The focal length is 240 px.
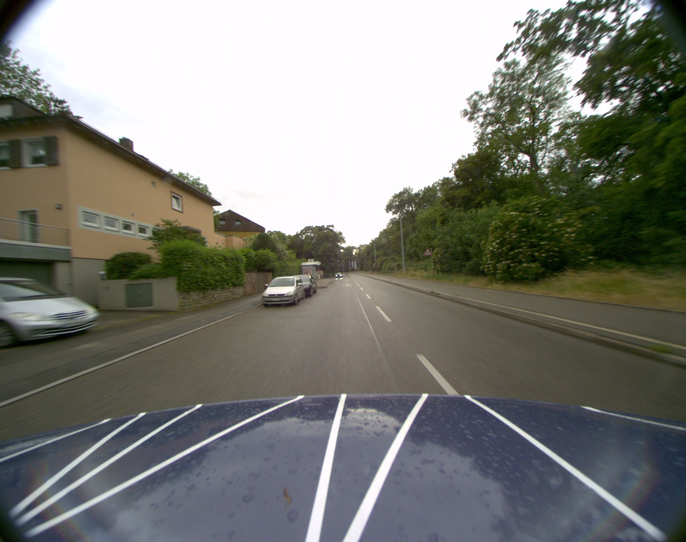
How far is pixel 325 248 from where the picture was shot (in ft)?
245

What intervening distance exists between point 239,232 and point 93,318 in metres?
37.7

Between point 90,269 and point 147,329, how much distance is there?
7406mm

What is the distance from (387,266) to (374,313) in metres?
39.6

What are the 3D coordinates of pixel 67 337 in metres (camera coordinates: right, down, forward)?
(-6.98, 1.60, 6.08)

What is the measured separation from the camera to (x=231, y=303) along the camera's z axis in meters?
13.3

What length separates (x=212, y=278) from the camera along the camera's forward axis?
12898 mm

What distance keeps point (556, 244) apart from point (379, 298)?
9464mm

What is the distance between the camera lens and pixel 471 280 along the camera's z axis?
662 inches

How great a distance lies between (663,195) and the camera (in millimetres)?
10422

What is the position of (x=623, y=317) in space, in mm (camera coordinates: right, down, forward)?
(7144, 1117, 6165)

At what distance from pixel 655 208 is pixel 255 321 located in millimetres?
17774

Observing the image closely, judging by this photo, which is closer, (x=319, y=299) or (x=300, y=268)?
(x=319, y=299)

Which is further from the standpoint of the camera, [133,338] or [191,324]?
[191,324]

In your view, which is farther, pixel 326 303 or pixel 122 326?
pixel 326 303

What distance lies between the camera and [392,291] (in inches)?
689

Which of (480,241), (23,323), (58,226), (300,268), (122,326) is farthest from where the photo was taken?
(300,268)

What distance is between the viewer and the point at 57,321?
5946mm

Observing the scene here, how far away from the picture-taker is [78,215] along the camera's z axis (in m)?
11.2

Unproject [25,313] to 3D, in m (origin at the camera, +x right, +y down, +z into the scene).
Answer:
(-7.33, 0.92, 5.54)

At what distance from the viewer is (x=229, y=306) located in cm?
1253

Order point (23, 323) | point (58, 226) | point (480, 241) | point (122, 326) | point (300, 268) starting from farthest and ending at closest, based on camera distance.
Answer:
point (300, 268), point (480, 241), point (58, 226), point (122, 326), point (23, 323)

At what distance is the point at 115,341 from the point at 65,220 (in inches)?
355
